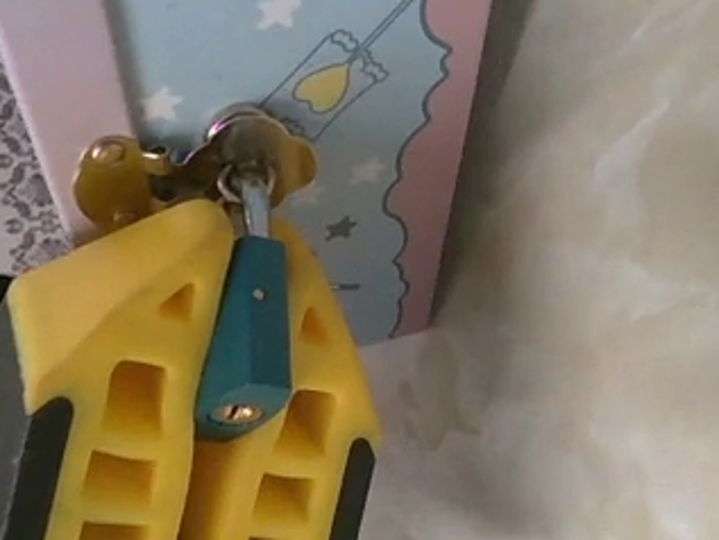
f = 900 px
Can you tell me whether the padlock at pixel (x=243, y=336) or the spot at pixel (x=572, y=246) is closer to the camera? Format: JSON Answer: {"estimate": "padlock at pixel (x=243, y=336)"}
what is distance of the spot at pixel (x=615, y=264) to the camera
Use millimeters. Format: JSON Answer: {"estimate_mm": 151}
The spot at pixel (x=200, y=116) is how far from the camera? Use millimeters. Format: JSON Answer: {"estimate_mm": 143}
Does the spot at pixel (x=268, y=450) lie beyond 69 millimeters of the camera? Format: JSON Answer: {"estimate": true}
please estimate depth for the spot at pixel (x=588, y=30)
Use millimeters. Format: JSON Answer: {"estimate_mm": 152}
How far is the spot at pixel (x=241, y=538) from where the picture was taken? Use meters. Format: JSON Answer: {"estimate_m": 0.13}
